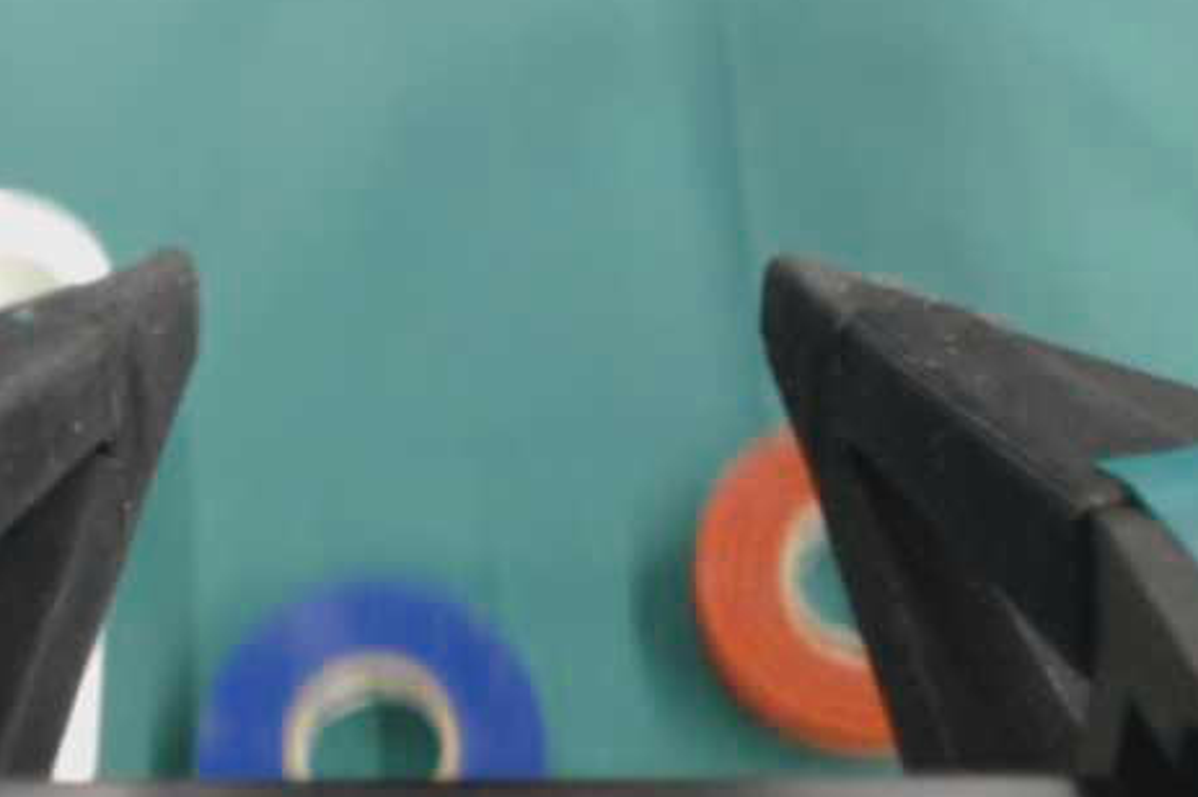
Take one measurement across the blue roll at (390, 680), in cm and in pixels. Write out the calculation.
Real size: about 7.1 cm
Endpoints: (213, 680), (529, 680)
Size in the image = 529 - 213 = 316 px
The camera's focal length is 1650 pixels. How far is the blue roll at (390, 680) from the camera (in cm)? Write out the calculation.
Depth = focal length * real size / size in the image = 1650 * 7.1 / 316 = 37.1 cm
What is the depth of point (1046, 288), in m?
0.434
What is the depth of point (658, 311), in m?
0.432
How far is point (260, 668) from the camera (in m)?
0.370
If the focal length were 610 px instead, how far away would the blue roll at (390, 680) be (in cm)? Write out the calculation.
Depth = focal length * real size / size in the image = 610 * 7.1 / 316 = 13.7 cm
